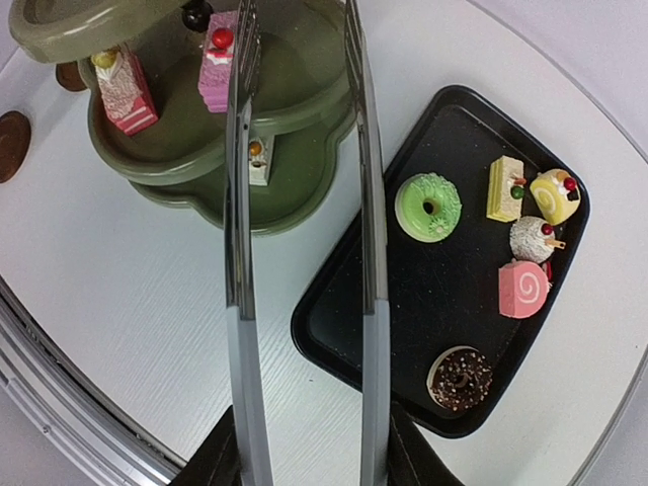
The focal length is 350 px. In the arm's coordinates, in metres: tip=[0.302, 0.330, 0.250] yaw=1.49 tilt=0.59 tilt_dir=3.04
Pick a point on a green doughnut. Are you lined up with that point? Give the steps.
Green doughnut: pixel (428, 203)
Where the gripper would land: (311, 327)
Gap right in the picture ≈ 0.122 m
Gap up in the picture ≈ 0.124 m
Picture right, in the arm's axes = (cos(yaw), sin(yaw)) = (cos(1.49), sin(1.49)) = (0.081, 0.997)
Picture up, in the arm's axes = (-sin(yaw), cos(yaw)) = (-0.997, 0.081)
Move = gap right × picture right + gap up × picture up = 0.122 × (0.081, 0.997) + 0.124 × (-0.997, 0.081) = (-0.114, 0.132) m
Goal = tip + move = (0.302, 0.330) + (-0.114, 0.132) = (0.188, 0.462) m
Distance to move = √((-0.114)² + 0.132²) = 0.174 m
Lined up (within 0.02 m)? 0.174 ≥ 0.02, so no
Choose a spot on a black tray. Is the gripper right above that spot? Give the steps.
Black tray: pixel (443, 294)
Where the gripper would land: (311, 327)
Gap right in the picture ≈ 0.139 m
Gap up in the picture ≈ 0.029 m
Picture right, in the arm's axes = (cos(yaw), sin(yaw)) = (cos(1.49), sin(1.49)) = (0.081, 0.997)
Picture up, in the arm's axes = (-sin(yaw), cos(yaw)) = (-0.997, 0.081)
Move = gap right × picture right + gap up × picture up = 0.139 × (0.081, 0.997) + 0.029 × (-0.997, 0.081) = (-0.018, 0.141) m
Goal = tip + move = (0.302, 0.330) + (-0.018, 0.141) = (0.284, 0.471) m
Distance to move = √((-0.018)² + 0.141²) = 0.142 m
Lined up (within 0.02 m)? 0.142 ≥ 0.02, so no
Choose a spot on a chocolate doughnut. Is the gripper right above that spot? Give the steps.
Chocolate doughnut: pixel (460, 377)
Where the gripper would land: (311, 327)
Gap right in the picture ≈ 0.147 m
Gap up in the picture ≈ -0.054 m
Picture right, in the arm's axes = (cos(yaw), sin(yaw)) = (cos(1.49), sin(1.49)) = (0.081, 0.997)
Picture up, in the arm's axes = (-sin(yaw), cos(yaw)) = (-0.997, 0.081)
Move = gap right × picture right + gap up × picture up = 0.147 × (0.081, 0.997) + (-0.054) × (-0.997, 0.081) = (0.066, 0.142) m
Goal = tip + move = (0.302, 0.330) + (0.066, 0.142) = (0.368, 0.472) m
Distance to move = √(0.066² + 0.142²) = 0.157 m
Lined up (within 0.02 m)? 0.157 ≥ 0.02, so no
